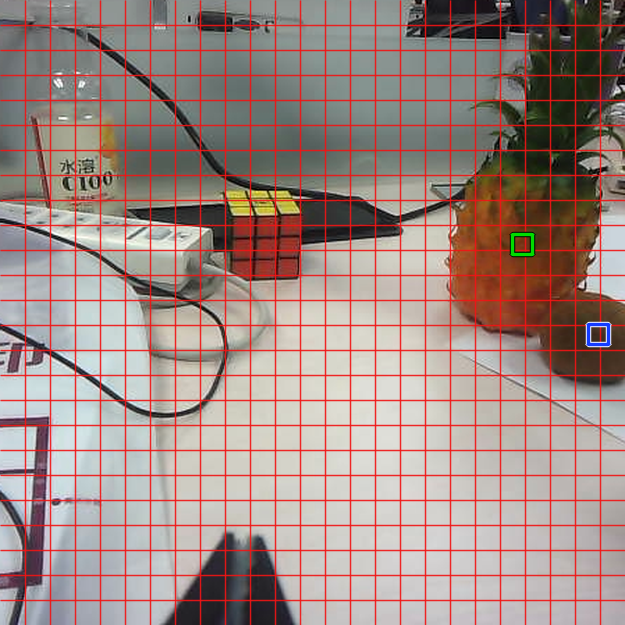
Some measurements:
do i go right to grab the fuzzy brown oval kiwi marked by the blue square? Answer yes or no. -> Yes
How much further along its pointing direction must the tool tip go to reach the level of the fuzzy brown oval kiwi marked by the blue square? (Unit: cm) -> 27.1 cm
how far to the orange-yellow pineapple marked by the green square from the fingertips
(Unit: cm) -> 37.2 cm
